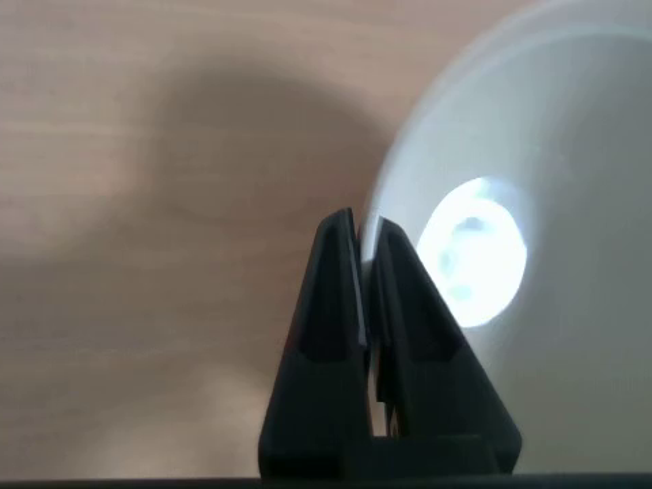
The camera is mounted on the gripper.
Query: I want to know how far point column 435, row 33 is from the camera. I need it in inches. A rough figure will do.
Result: 11 in, roughly.
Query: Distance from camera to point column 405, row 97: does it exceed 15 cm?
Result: yes
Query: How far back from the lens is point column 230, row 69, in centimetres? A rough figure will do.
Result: 21 cm.
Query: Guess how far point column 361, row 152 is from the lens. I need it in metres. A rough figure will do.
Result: About 0.23 m from the camera.
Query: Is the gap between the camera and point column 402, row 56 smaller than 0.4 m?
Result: yes
